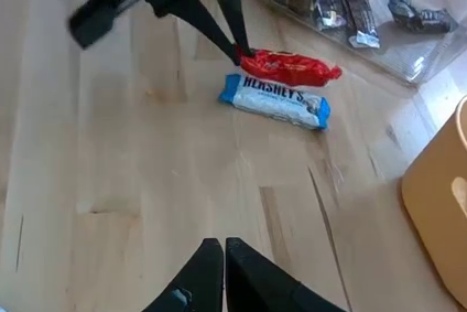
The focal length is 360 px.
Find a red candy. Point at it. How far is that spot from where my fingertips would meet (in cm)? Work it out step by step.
Where the fingertips would meet: pixel (231, 257), depth ~ 10.9 cm
Red candy: pixel (292, 70), depth ~ 28.0 cm
Forward = object depth - fingertip depth = 28.0 - 10.9 = 17.1 cm
Right of the fingertips ~ 6.5 cm
Down from the fingertips ~ -11.7 cm
Total distance = sqrt(forward**2 + right**2 + down**2) = sqrt(17.1**2 + 6.5**2 + (-11.7)**2) = 21.7 cm
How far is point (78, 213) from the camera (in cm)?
24.3
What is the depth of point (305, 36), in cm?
34.7
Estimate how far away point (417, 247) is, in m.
0.261
